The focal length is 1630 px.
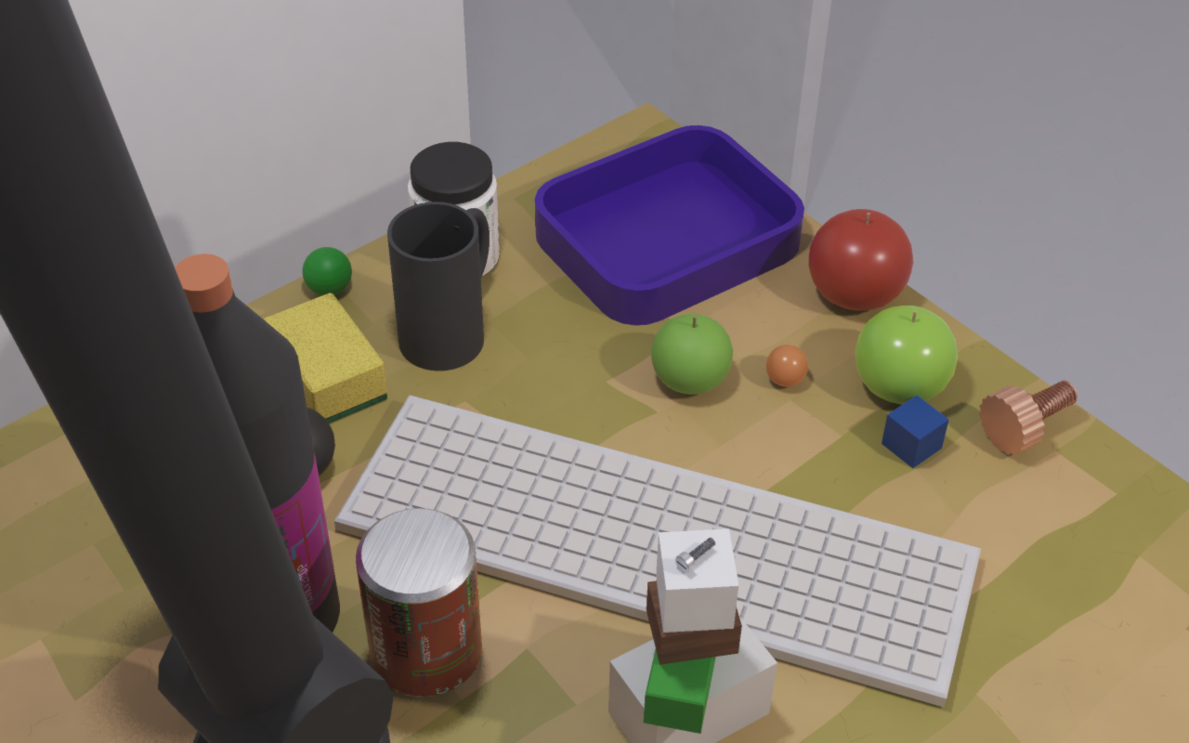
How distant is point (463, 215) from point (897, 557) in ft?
1.335

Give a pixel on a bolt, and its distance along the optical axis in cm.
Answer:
(1022, 414), 117.8 cm

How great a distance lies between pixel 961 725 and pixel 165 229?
0.955 meters

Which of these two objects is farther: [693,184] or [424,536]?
[693,184]

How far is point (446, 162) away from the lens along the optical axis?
4.223 ft

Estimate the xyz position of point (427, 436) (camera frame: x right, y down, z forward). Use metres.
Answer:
(-0.122, 0.048, 1.193)

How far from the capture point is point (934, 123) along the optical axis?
9.739 ft

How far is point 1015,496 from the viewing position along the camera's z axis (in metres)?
1.182

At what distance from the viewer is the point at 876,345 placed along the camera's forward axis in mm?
1207

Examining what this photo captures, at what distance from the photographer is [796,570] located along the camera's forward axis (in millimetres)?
1115

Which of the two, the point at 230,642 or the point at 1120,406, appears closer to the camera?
the point at 230,642

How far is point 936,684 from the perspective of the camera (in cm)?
105.2

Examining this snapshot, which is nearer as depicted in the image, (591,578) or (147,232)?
(147,232)

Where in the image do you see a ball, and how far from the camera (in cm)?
(787, 365), 123.4 cm

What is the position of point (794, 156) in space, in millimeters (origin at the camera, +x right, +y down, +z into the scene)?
(323, -347, 2625)

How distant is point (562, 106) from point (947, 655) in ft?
6.754

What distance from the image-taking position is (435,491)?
1161 mm

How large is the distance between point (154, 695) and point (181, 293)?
453 millimetres

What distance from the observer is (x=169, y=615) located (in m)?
0.821
